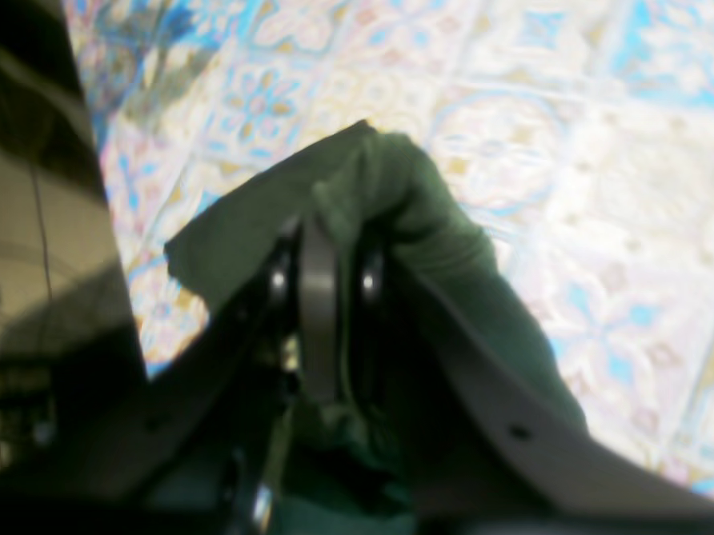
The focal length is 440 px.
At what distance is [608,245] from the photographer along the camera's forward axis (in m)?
0.254

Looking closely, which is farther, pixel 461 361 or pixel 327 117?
pixel 327 117

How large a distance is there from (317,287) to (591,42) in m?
0.279

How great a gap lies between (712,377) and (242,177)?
0.307 metres

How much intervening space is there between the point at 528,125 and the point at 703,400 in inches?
6.94

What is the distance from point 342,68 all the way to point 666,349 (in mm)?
268

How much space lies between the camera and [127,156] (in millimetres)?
358

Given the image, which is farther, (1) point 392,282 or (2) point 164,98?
(2) point 164,98

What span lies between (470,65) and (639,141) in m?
0.111

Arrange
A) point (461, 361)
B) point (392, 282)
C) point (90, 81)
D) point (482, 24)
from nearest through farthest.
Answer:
point (461, 361) → point (392, 282) → point (482, 24) → point (90, 81)

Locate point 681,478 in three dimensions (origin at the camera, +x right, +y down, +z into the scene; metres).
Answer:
(0.162, 0.106, 0.226)

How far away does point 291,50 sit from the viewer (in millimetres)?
334

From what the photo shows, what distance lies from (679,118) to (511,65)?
0.099 metres

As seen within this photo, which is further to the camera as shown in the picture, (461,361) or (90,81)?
(90,81)

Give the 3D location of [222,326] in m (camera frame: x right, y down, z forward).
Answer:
(-0.025, 0.011, 0.080)

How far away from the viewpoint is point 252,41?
1.135 feet

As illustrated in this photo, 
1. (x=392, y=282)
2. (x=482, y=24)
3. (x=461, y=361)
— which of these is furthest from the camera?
(x=482, y=24)

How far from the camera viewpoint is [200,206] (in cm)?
32.8

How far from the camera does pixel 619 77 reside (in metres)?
0.269

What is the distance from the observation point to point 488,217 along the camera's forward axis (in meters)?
0.273

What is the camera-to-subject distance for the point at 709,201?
245mm

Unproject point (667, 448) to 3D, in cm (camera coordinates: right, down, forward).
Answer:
(15.7, 9.2, 22.9)

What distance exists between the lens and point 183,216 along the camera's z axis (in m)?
0.331
